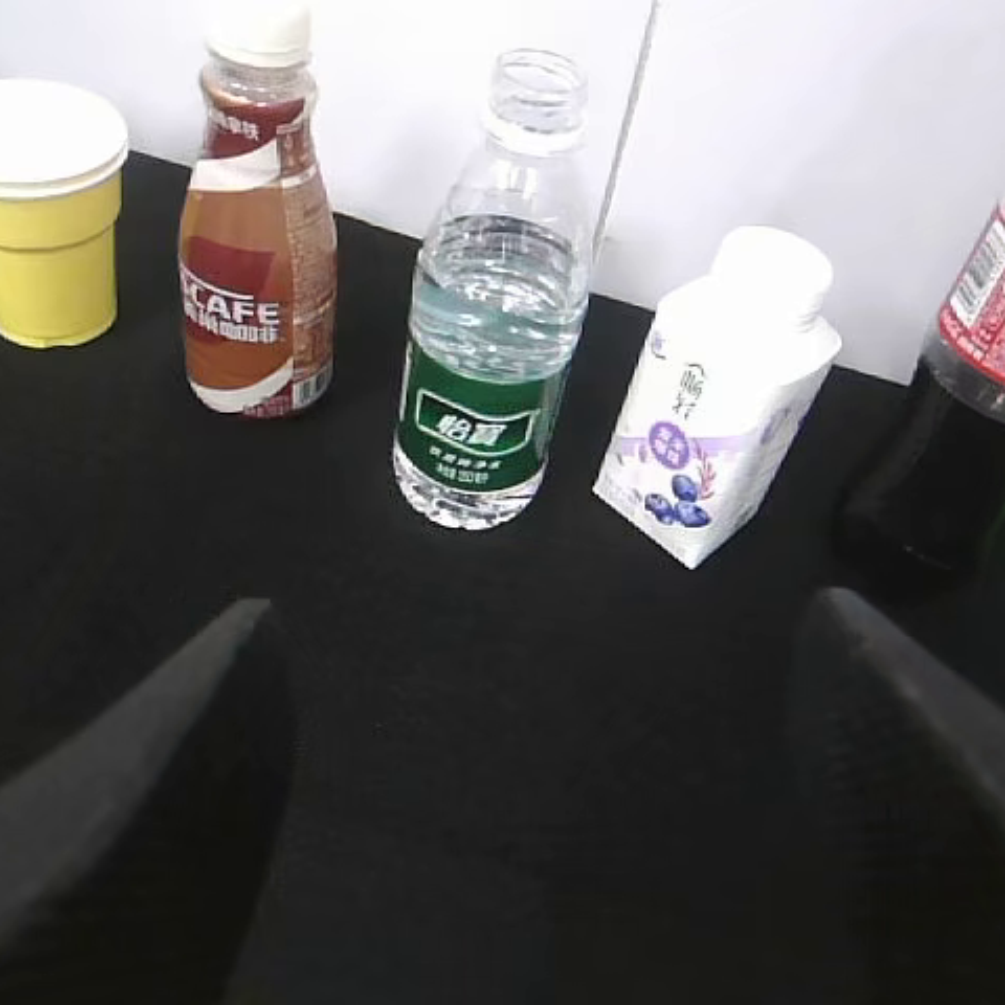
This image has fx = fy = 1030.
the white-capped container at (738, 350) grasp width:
2.5 in.
